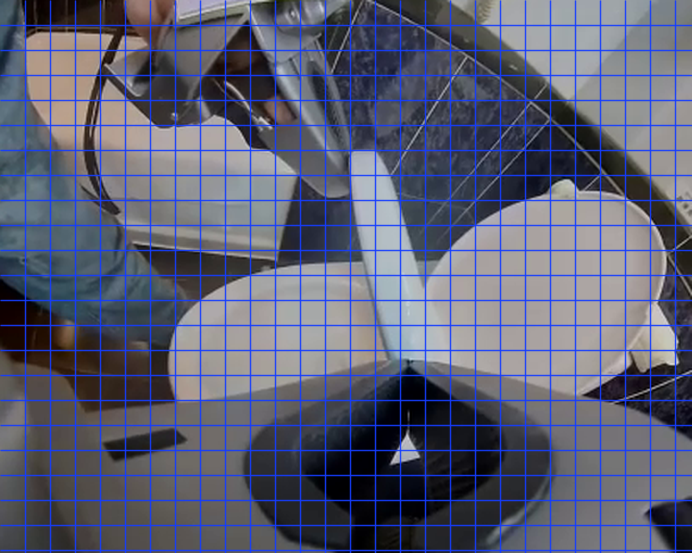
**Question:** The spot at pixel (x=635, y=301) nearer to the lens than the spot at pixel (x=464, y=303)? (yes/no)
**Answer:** Yes.

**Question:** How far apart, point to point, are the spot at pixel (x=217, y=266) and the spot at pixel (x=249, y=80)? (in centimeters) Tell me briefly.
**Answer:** Roughly 91.3 centimeters in a straight line.

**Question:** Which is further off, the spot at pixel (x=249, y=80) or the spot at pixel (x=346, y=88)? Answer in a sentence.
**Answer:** The spot at pixel (x=346, y=88) sits farther back.

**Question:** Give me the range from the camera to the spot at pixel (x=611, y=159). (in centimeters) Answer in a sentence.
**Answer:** It's 32.8 centimeters away.

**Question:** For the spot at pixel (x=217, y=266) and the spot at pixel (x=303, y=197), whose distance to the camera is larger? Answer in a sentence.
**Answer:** The spot at pixel (x=217, y=266), it's more distant.

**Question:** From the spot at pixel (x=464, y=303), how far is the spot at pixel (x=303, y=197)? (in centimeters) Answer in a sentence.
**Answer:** My estimate is 49.8 centimeters.

